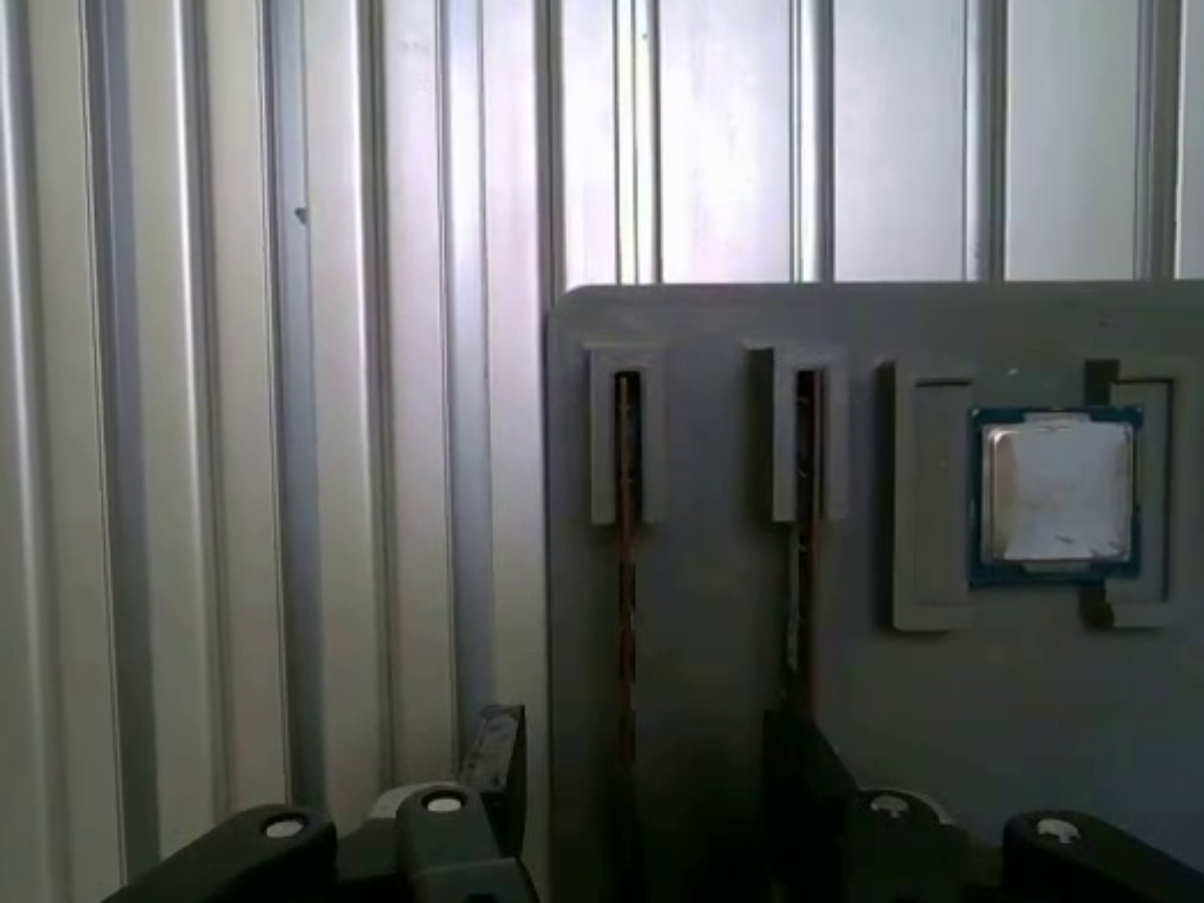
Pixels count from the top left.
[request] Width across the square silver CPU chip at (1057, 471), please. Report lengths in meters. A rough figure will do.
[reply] 0.03 meters
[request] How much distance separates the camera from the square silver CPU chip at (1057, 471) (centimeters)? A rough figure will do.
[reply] 19 centimeters
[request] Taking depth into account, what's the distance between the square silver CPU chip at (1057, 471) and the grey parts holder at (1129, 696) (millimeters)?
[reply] 59 millimeters
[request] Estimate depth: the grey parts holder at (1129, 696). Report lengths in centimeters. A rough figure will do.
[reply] 20 centimeters
